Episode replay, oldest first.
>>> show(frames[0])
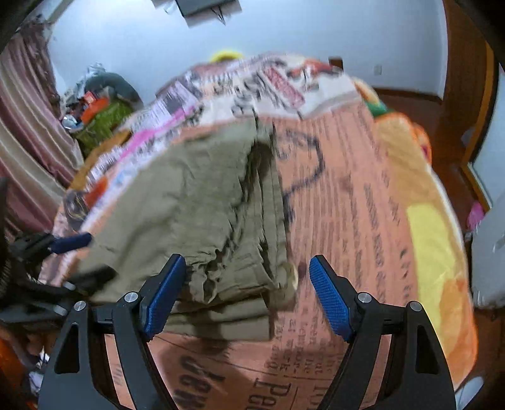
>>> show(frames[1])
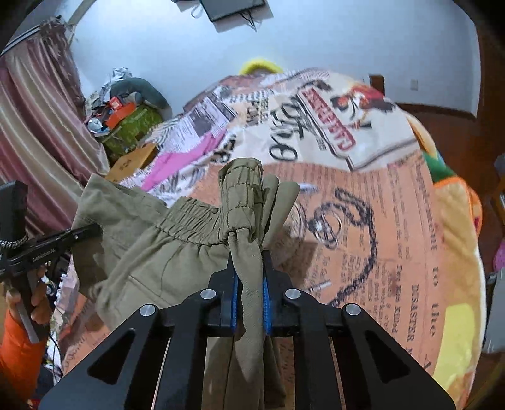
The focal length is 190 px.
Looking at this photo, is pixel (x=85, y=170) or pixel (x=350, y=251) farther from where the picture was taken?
pixel (x=85, y=170)

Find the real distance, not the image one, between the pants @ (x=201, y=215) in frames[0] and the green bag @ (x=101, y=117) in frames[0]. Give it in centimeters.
170.4 cm

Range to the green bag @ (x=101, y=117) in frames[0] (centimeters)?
113.3 cm

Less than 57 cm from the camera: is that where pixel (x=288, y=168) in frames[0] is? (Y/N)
Y

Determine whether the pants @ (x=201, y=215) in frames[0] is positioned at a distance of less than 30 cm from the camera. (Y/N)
Y

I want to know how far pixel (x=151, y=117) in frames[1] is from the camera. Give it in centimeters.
148.9 cm

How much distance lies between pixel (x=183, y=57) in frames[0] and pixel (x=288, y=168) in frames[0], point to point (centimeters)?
157.3 cm

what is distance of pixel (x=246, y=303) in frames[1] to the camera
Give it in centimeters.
8.9 cm

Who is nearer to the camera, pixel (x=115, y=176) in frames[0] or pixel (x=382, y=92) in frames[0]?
pixel (x=115, y=176) in frames[0]

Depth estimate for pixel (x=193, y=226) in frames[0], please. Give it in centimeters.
14.1 cm

